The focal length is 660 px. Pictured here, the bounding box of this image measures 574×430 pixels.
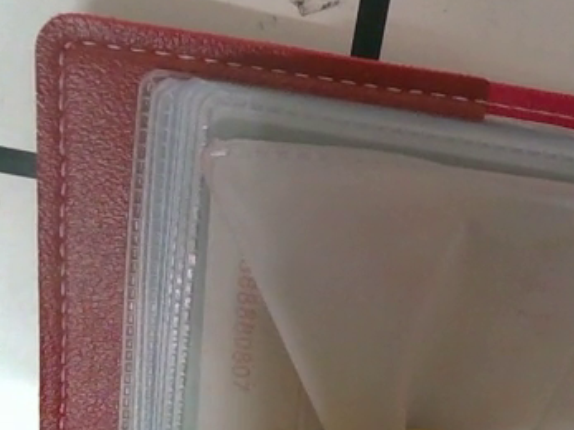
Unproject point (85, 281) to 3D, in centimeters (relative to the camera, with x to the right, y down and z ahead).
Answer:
(-2.9, 1.0, 9.9)

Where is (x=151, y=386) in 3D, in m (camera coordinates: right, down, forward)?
(-0.020, 0.025, 0.099)

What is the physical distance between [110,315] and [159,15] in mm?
43

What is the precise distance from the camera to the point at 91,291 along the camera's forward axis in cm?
9.9

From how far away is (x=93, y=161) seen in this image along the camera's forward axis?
92 millimetres

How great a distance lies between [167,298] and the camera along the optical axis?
0.09 meters

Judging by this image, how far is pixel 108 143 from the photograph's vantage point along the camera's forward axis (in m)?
0.09

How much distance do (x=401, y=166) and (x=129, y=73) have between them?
0.122 feet

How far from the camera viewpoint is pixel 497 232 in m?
0.08

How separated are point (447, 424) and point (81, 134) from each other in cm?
6.3

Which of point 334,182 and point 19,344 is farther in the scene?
point 19,344

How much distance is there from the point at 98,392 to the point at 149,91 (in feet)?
0.15

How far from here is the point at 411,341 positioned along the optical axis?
0.272 ft

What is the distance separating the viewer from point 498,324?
8.2 cm

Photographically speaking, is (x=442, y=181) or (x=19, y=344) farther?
(x=19, y=344)

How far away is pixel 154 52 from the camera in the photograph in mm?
87

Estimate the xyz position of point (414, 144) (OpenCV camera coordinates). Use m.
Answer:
(0.016, -0.009, 0.080)

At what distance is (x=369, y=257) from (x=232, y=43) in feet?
0.11

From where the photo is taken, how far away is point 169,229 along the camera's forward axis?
0.09 meters

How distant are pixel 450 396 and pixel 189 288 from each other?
1.50 inches
